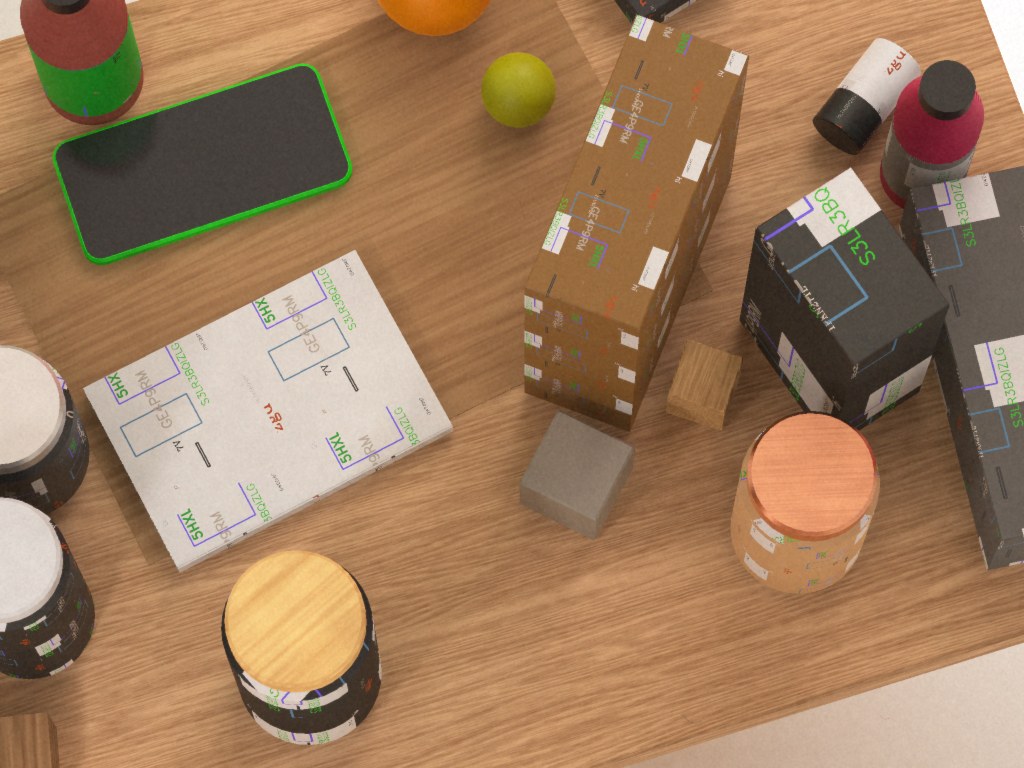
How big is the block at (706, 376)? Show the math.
Physical size ≈ 4.5 cm
Opposite edges: (692, 420), (716, 348)
Size in the image = √((716 - 692)² + (420 - 348)²) = 76 px
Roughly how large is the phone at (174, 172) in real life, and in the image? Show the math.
Physical size ≈ 16.0 cm
Opposite edges: (69, 207), (335, 120)
Size in the image = √((335 - 69)² + (207 - 120)²) = 280 px
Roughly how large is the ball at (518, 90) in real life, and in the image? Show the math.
Physical size ≈ 4.2 cm
Opposite edges: (481, 90), (555, 90)
Size in the image = 555 - 481 = 74 px
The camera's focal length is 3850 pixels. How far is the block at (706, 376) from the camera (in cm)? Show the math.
Distance = focal length × physical size / size in the image = 3850 × 4.5 / 76 = 228.0 cm
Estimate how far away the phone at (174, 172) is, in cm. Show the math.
Distance = focal length × physical size / size in the image = 3850 × 16.0 / 280 = 220.0 cm
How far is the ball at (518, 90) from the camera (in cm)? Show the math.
Distance = focal length × physical size / size in the image = 3850 × 4.2 / 74 = 218.5 cm
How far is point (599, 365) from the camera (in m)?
2.068
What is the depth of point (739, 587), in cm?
214.6
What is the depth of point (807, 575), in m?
2.097
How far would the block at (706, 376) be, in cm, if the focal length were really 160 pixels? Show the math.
Distance = focal length × physical size / size in the image = 160 × 4.5 / 76 = 9.5 cm
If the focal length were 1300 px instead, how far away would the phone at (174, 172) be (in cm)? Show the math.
Distance = focal length × physical size / size in the image = 1300 × 16.0 / 280 = 74.3 cm
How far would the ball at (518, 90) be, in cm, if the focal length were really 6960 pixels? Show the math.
Distance = focal length × physical size / size in the image = 6960 × 4.2 / 74 = 395.0 cm
